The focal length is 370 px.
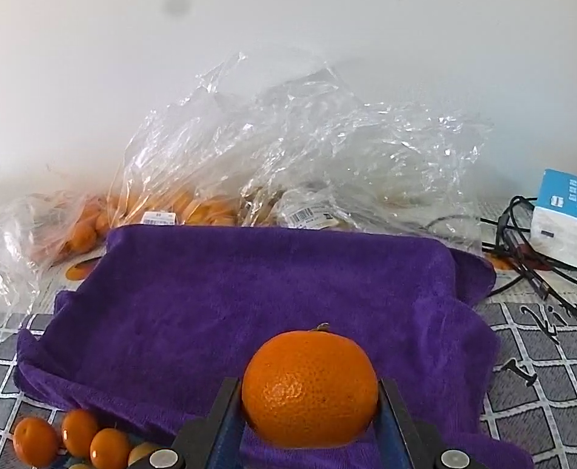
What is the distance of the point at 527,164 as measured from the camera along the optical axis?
1.453ft

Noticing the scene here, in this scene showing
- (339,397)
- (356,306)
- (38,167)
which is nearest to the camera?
(339,397)

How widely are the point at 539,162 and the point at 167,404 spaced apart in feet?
1.766

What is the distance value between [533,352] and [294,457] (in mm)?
204

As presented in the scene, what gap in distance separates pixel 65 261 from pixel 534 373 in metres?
0.530

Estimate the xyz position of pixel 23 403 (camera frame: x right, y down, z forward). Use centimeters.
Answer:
(-23.8, 13.6, 24.5)

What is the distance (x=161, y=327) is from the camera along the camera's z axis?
31.0cm

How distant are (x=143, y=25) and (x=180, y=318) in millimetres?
368

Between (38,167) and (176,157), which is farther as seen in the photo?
(38,167)

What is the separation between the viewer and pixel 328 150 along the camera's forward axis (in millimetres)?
405

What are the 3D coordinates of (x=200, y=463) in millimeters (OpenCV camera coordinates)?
(-20, 50, 70)

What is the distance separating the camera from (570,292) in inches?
11.61

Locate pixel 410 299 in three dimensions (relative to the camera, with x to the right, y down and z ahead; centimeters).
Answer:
(10.5, 5.4, 30.5)

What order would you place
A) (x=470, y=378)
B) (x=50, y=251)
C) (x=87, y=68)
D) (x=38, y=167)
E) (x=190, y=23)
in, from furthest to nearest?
(x=38, y=167)
(x=87, y=68)
(x=190, y=23)
(x=50, y=251)
(x=470, y=378)

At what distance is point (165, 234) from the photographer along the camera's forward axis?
1.266 ft

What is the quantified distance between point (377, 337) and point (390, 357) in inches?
0.89

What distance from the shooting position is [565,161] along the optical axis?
431mm

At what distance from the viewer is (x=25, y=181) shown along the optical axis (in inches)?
20.75

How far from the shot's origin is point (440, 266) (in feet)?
0.972

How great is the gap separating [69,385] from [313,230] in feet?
0.821

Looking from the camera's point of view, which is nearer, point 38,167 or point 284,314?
point 284,314

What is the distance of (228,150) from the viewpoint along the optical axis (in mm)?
439

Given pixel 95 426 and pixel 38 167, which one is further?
pixel 38 167
